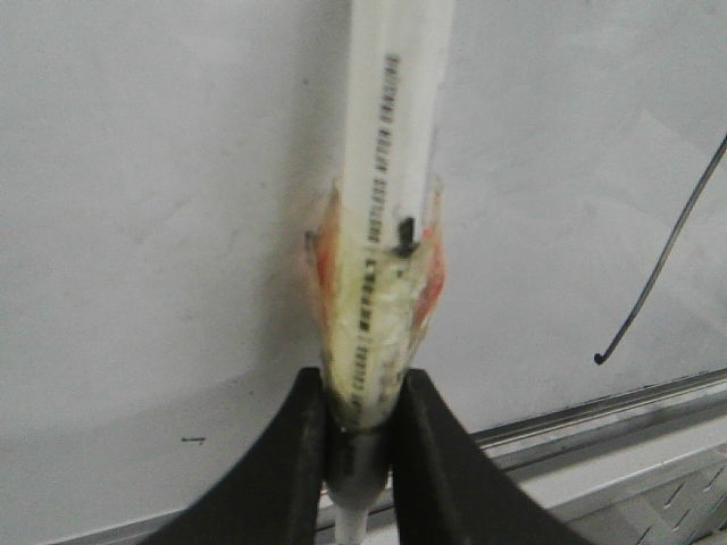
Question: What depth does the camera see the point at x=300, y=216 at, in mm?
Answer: Around 103 millimeters.

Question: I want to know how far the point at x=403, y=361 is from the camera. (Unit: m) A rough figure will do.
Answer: Its depth is about 0.09 meters.

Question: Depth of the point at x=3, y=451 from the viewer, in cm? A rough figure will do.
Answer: It's roughly 10 centimeters from the lens.

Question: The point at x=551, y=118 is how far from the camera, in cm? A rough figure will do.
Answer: It's roughly 12 centimeters from the lens.

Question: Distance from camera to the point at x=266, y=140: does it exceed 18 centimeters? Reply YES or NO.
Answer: NO

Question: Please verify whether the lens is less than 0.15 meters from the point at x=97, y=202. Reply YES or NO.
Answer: YES

